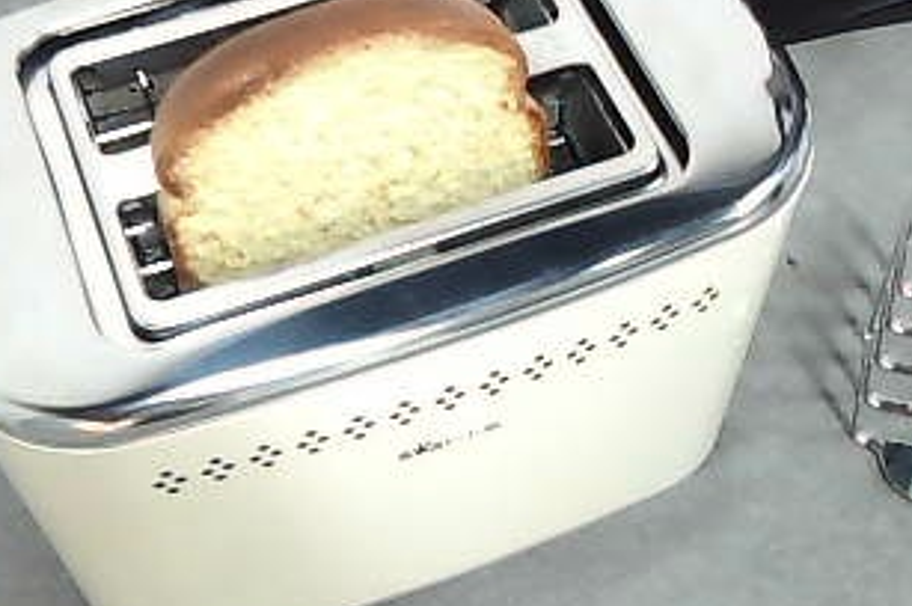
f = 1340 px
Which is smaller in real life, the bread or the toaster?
The bread

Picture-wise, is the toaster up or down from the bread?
Down

